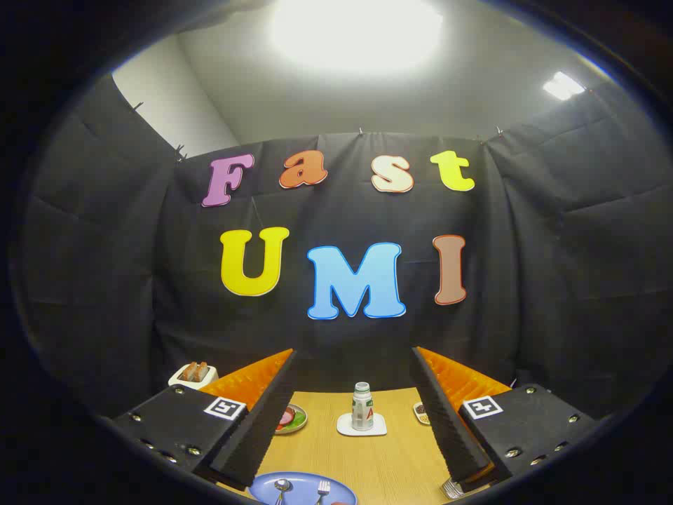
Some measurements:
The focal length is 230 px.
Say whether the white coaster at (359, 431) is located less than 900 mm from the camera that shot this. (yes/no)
Yes.
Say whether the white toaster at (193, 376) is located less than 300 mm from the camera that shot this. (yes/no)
No.
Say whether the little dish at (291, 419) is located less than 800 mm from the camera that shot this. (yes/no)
Yes.
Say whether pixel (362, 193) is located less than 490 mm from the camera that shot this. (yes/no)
No.
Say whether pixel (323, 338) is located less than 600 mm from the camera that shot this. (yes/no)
No.
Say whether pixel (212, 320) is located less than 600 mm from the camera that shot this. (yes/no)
No.
